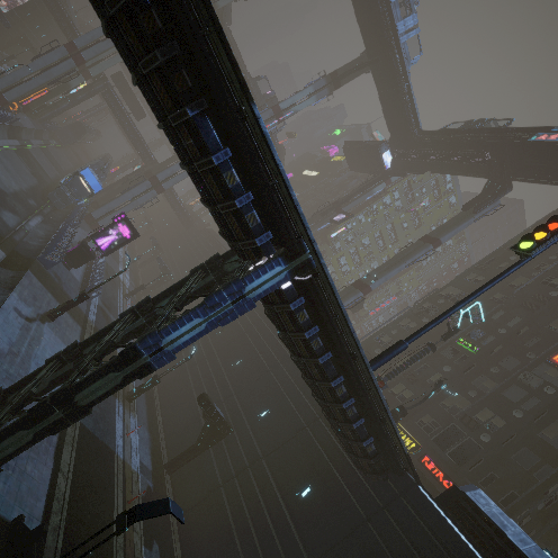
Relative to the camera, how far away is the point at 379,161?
56.6 m

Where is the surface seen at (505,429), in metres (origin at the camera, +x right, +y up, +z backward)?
(15.97, -10.65, -27.28)

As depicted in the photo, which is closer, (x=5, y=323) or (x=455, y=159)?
(x=5, y=323)

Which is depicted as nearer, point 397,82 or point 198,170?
point 198,170

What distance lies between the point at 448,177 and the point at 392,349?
71.3 m

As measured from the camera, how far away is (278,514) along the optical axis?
18364 millimetres

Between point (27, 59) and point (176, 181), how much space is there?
52.2 meters

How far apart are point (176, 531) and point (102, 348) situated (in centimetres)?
1415

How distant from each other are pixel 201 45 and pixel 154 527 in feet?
67.9

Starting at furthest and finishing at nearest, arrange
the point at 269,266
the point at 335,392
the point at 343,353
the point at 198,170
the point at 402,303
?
the point at 402,303
the point at 335,392
the point at 343,353
the point at 269,266
the point at 198,170

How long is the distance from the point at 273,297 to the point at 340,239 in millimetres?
57399

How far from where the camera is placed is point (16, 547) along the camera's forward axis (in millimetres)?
9458

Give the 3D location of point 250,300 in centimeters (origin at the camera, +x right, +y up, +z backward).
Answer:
(-95, -69, -1142)

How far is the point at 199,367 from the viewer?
30784 millimetres

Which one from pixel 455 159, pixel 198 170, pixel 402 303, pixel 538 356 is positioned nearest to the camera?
pixel 198 170

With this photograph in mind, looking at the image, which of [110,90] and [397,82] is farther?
[110,90]

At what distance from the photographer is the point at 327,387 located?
14514mm

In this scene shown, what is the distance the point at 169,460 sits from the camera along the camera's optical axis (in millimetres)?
24207

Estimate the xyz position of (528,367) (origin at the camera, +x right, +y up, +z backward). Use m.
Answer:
(19.45, -6.92, -30.30)

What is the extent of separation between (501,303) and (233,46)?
48415mm

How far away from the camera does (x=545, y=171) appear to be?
3646 cm

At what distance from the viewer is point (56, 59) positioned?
3512 centimetres

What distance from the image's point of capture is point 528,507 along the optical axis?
82.0 ft
